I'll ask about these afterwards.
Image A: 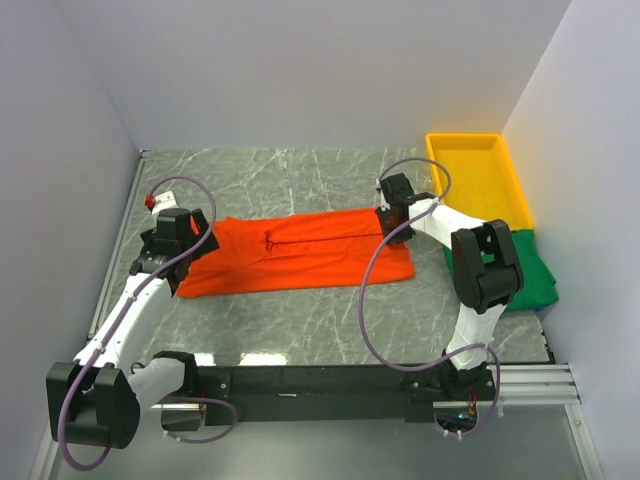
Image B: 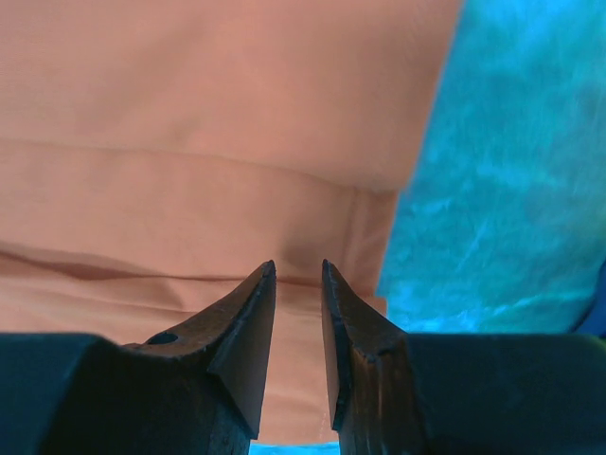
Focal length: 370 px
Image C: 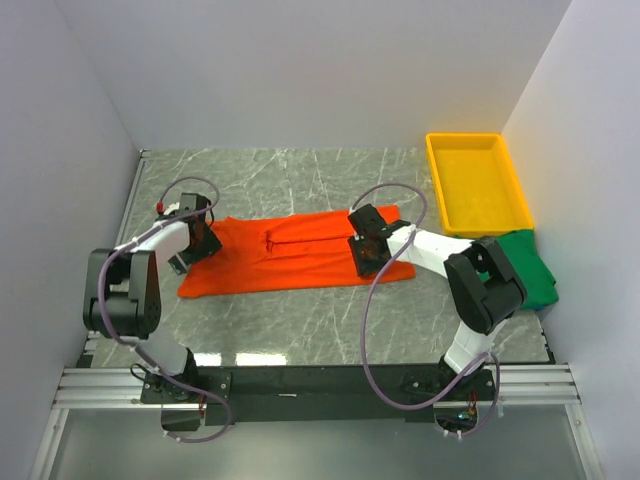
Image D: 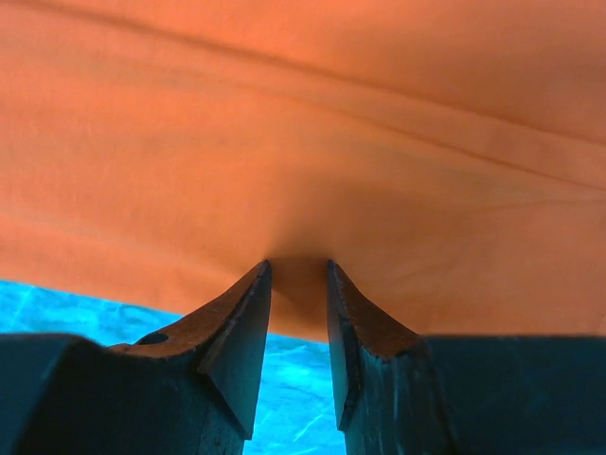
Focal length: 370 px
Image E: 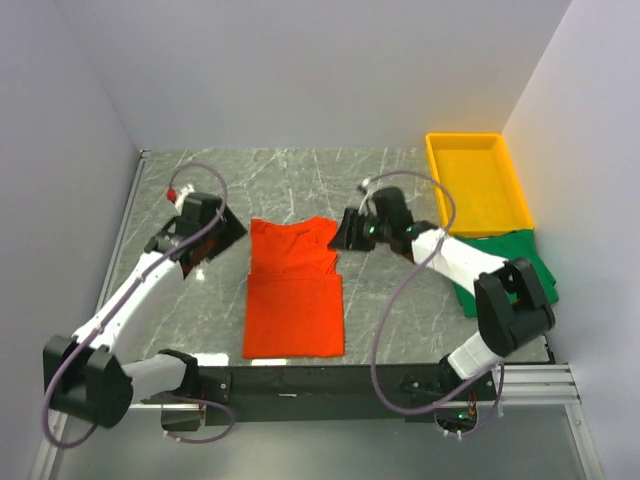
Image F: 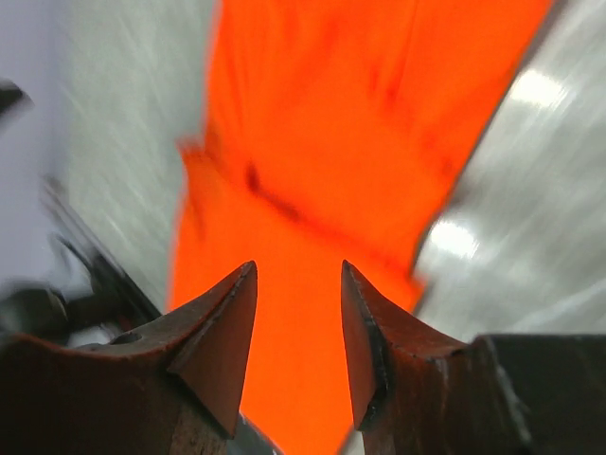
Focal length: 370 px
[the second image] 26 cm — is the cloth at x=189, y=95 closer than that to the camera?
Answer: Yep.
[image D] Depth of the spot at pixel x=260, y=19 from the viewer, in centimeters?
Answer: 10.7 cm.
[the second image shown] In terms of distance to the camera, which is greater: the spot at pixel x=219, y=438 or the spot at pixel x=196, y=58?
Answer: The spot at pixel x=196, y=58.
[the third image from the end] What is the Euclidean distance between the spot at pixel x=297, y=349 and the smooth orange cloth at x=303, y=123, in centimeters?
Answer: 10.5 cm.
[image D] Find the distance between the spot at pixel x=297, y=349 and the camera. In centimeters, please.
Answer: 17.4 cm.
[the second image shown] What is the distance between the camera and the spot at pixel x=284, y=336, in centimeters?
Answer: 18.3 cm.
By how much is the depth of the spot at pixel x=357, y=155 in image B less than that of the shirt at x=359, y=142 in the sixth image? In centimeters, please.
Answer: 9.0 cm.
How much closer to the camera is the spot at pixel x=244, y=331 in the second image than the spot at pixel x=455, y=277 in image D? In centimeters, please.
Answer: 6.2 cm.
